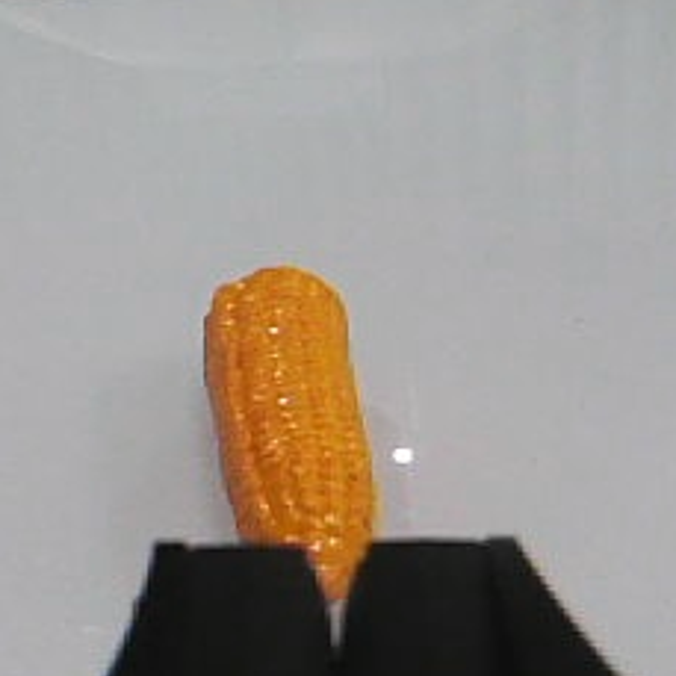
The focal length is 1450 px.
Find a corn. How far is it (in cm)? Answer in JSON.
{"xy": [281, 388], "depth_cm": 40.2}
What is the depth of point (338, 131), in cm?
66.9
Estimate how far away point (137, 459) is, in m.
0.447
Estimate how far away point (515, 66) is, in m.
0.731
